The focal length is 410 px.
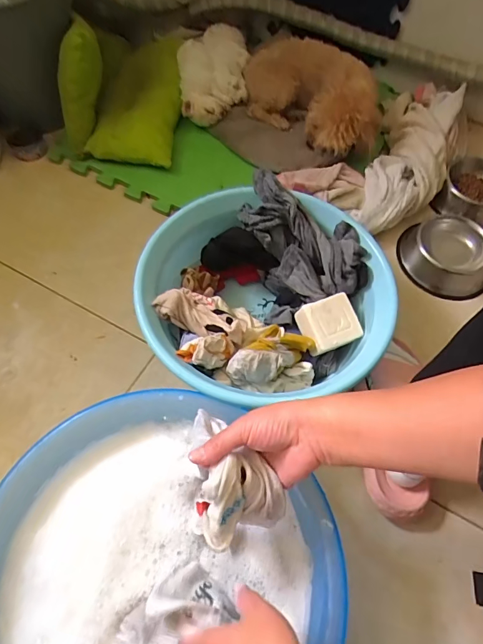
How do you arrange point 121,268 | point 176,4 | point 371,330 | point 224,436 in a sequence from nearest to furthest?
point 224,436 → point 371,330 → point 121,268 → point 176,4

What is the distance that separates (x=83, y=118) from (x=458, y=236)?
0.719 meters

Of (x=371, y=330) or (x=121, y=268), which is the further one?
(x=121, y=268)

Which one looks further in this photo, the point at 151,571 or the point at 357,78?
the point at 357,78

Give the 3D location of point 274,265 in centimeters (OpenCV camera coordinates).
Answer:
(5.4, -9.1, 66.8)

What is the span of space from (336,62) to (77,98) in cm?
48.8

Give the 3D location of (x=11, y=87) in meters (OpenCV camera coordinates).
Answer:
(-0.427, -0.436, 0.767)

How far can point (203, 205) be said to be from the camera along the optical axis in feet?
1.987

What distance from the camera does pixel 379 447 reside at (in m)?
0.324

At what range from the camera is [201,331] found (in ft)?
1.812

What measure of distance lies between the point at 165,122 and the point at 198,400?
1.969 ft

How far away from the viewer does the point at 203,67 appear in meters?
0.865

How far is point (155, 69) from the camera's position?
2.821 feet

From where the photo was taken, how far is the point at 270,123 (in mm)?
862

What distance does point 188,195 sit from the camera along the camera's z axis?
2.643ft

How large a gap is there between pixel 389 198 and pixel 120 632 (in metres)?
0.732

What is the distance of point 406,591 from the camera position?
51.8cm

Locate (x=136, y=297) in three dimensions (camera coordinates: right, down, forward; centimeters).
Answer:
(-13.4, -3.1, 53.1)

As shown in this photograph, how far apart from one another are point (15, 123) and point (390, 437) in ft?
3.018

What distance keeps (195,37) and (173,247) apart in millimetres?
599

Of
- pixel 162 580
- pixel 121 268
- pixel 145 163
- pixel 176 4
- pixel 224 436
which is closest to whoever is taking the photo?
pixel 224 436

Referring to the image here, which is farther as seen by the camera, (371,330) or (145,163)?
(145,163)

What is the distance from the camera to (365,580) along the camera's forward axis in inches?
20.66
